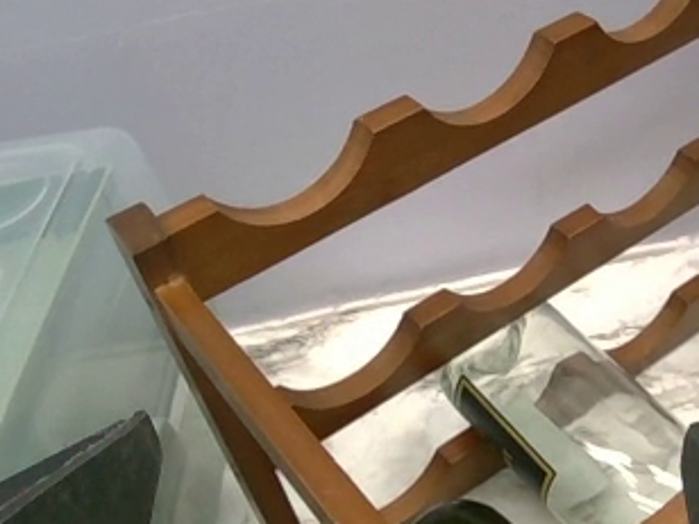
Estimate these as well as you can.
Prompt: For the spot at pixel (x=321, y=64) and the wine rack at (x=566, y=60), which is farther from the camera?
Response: I'd go with the spot at pixel (x=321, y=64).

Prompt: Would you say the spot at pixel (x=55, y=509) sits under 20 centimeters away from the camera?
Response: yep

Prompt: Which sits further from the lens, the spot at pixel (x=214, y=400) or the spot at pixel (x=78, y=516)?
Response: The farther one is the spot at pixel (x=214, y=400).

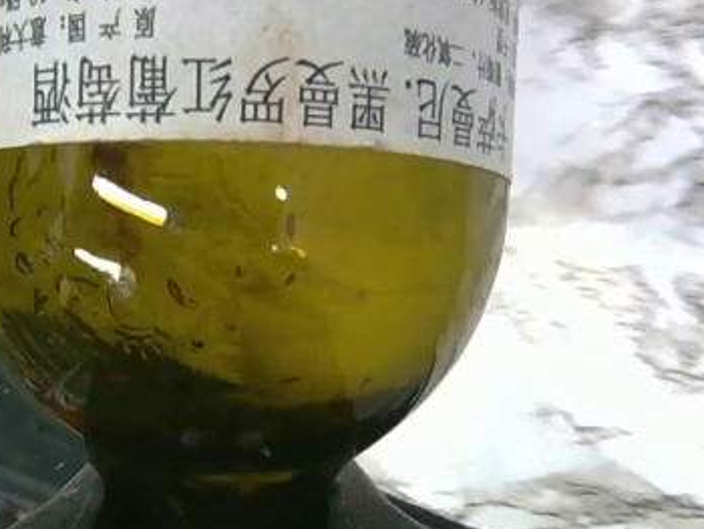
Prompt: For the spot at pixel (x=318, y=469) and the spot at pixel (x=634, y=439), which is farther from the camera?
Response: I'd go with the spot at pixel (x=634, y=439).

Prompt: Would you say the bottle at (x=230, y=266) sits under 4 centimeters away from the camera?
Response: nope

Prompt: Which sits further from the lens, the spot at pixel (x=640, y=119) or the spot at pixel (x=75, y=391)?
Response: The farther one is the spot at pixel (x=640, y=119).

